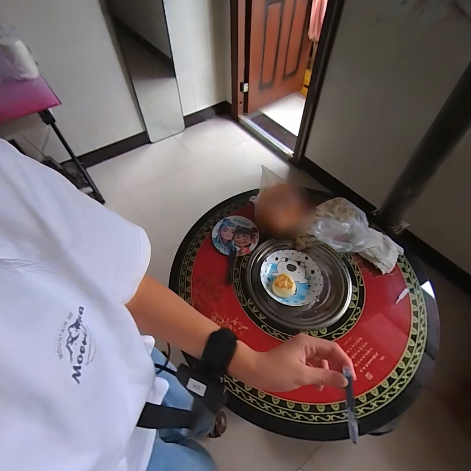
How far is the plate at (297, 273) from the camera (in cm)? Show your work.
Edge pixels: (260, 278), (323, 278)
Actual size across the line of sight: about 19.2 cm
Apparent size = 323 - 260 = 63 px
Focal length: about 260 px
Depth = focal length * actual size / apparent size = 260 * 19.2 / 63 = 79.2 cm
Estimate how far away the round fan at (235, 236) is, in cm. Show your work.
Edge pixels: (211, 236), (259, 236)
Actual size across the line of sight: about 16.3 cm
Apparent size = 259 - 211 = 48 px
Depth = focal length * actual size / apparent size = 260 * 16.3 / 48 = 88.3 cm
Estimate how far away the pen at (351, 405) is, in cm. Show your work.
Edge pixels: (347, 366), (354, 443)
Actual size across the line of sight: about 9.6 cm
Apparent size = sqrt((354 - 347)^2 + (443 - 366)^2) = 77 px
Depth = focal length * actual size / apparent size = 260 * 9.6 / 77 = 32.4 cm
